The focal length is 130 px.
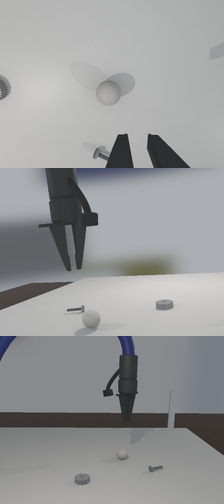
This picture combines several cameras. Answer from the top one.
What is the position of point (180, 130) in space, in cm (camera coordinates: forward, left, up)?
(25.0, -13.1, -8.8)

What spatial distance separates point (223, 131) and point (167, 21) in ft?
0.75

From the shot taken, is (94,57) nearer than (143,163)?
Yes

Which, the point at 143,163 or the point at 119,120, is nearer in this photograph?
the point at 119,120

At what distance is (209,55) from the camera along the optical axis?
8.37 inches

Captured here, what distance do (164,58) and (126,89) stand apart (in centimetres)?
8.2

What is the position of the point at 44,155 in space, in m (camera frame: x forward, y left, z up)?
(0.271, 0.140, -0.148)

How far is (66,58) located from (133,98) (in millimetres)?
136

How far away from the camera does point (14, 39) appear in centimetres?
21.1

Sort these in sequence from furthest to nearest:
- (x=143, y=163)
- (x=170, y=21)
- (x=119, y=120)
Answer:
1. (x=143, y=163)
2. (x=119, y=120)
3. (x=170, y=21)

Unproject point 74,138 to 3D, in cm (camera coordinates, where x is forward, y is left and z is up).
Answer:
(25.9, 7.4, -10.7)

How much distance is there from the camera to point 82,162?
27.4cm

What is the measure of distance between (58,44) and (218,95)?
0.29 m

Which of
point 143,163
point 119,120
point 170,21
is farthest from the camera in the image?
point 143,163

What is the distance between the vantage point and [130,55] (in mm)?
214

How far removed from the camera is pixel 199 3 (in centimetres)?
19.3

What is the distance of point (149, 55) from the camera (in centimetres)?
21.4

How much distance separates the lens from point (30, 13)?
0.20 meters

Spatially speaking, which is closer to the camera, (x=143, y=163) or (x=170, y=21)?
(x=170, y=21)

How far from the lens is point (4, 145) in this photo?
0.27 metres

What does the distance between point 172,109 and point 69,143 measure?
0.689 feet

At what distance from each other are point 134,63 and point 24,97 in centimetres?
20.7

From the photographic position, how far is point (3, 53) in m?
0.22
